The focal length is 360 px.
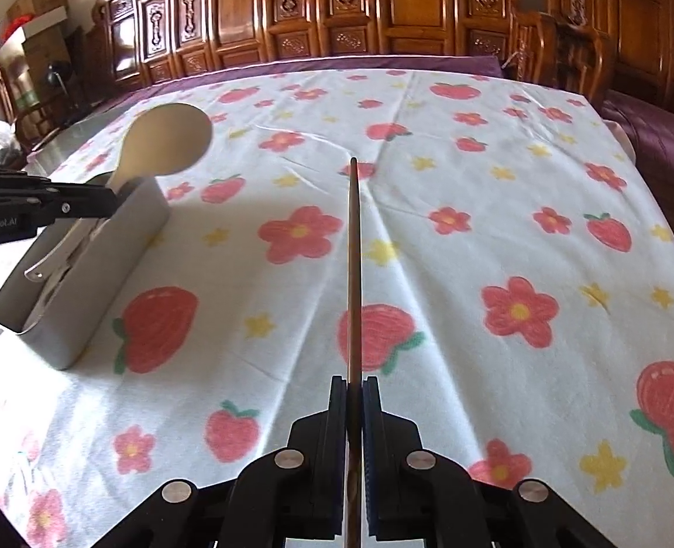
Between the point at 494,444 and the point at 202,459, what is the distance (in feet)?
0.532

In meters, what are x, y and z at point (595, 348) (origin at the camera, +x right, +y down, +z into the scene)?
(0.167, 0.045, 0.187)

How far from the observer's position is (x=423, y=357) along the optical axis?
0.204 metres

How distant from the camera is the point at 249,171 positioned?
14.91 inches

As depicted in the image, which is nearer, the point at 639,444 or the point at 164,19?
the point at 639,444

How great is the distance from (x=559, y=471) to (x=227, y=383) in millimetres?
200

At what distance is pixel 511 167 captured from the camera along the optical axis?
1.083 ft

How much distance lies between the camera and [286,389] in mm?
202

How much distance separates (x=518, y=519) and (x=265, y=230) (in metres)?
0.282

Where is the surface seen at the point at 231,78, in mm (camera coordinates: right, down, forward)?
(-384, -708, 1125)

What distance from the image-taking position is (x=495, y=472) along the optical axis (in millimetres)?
151

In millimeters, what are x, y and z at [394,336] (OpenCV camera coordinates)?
(35, 38, 217)

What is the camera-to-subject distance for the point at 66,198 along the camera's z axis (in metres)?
0.157

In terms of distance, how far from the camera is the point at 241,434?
185mm

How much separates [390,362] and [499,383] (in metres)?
0.066

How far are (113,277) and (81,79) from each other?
2.037 m

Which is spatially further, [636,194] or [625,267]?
[636,194]

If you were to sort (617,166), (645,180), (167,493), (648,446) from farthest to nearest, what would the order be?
(645,180) > (617,166) > (648,446) > (167,493)

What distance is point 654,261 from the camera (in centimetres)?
22.5

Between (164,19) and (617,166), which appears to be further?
(164,19)

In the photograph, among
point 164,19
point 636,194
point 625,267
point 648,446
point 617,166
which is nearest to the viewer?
point 648,446

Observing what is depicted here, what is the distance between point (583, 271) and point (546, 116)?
1.028 feet

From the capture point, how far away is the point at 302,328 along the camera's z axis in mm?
230
